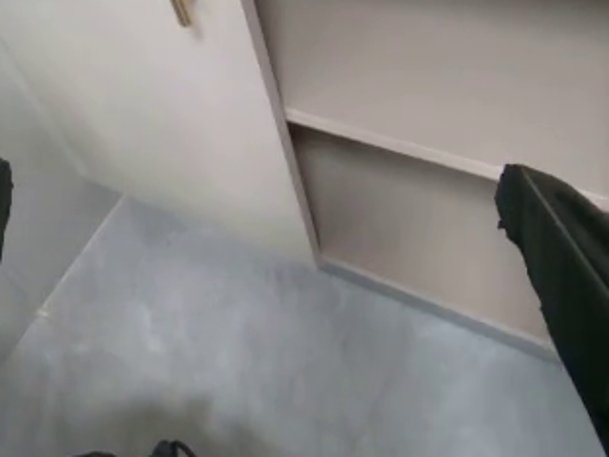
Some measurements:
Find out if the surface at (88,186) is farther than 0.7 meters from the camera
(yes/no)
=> yes
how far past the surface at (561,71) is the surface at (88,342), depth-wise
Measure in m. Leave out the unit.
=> 0.380
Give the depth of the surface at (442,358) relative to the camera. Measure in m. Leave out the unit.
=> 0.909
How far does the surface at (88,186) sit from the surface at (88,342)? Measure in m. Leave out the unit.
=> 0.258
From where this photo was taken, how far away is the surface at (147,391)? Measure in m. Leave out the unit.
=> 0.958
